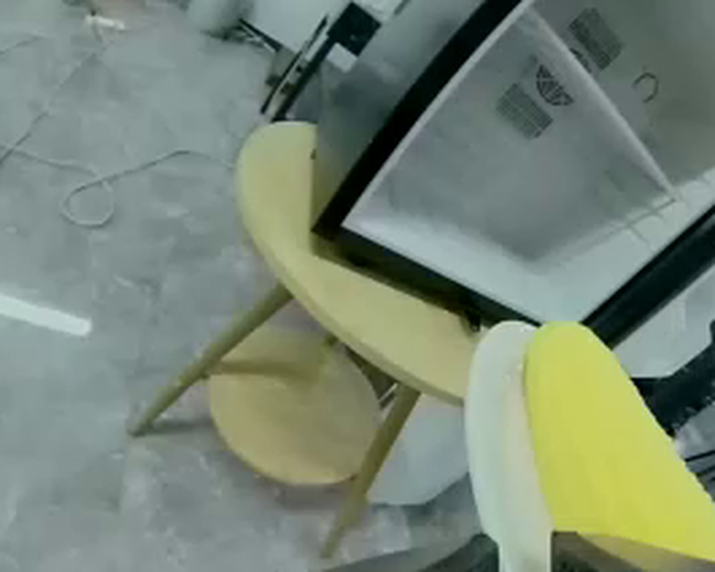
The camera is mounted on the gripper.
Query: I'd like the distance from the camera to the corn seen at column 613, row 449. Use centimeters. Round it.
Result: 10
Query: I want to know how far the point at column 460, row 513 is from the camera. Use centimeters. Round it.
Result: 99
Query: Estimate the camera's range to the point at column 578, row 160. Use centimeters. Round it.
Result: 59
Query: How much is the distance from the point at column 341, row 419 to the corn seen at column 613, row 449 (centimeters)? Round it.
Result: 80
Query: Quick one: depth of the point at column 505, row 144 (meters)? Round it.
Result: 0.58
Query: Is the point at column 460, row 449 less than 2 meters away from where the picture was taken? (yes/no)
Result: Yes.
